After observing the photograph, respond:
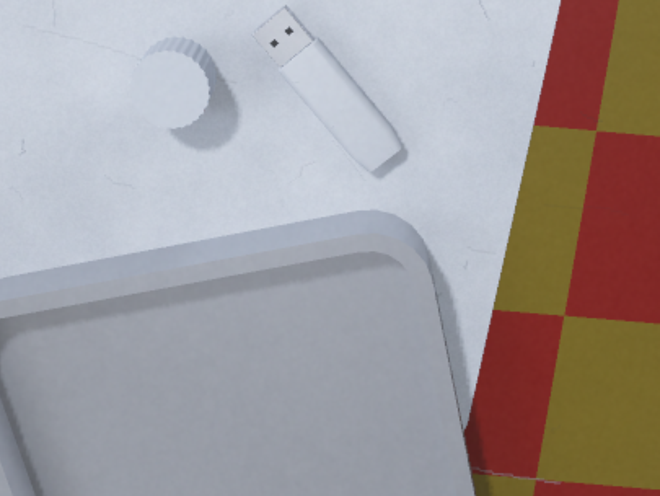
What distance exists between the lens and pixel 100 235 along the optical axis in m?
0.36

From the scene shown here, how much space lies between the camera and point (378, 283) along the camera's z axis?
0.36 m

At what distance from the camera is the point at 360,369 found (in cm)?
37.4

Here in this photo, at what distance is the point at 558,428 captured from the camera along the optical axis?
0.38 metres

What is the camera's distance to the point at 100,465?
39.0 cm

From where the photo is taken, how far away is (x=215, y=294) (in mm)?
366

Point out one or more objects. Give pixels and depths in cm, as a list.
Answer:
- tray [225,431]: 38.4 cm
- cap [173,82]: 32.7 cm
- plug [328,90]: 33.6 cm

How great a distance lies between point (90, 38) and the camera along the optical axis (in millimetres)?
340
